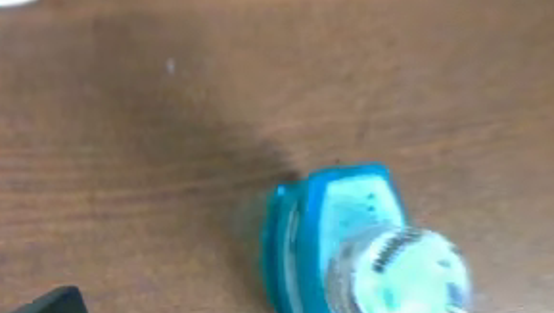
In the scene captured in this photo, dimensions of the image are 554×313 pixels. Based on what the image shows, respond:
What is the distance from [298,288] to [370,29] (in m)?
0.182

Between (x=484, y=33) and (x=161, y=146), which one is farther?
(x=484, y=33)

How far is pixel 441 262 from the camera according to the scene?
0.159 m

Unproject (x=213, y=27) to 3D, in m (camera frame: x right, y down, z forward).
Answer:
(-0.033, -0.069, 0.342)

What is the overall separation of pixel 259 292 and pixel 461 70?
0.167 metres

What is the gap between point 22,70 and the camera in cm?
32.9

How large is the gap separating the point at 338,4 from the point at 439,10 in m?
0.062

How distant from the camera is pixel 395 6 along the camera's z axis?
35.4cm

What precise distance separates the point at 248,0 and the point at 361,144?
10.0 cm

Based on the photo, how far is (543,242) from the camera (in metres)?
0.345

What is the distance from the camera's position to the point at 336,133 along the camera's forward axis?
0.341 metres

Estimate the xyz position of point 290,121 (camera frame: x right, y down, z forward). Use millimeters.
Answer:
(8, -19, 339)

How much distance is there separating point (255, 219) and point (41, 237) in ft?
0.322

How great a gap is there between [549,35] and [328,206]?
0.241 metres

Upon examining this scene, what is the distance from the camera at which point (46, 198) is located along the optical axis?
1.059 feet

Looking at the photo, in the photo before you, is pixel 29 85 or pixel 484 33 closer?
pixel 29 85

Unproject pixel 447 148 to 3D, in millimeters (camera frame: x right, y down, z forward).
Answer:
(97, -4, 347)

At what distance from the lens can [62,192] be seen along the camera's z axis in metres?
0.324

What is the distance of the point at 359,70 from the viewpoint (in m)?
0.347

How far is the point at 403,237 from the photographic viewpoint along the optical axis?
15.9 centimetres
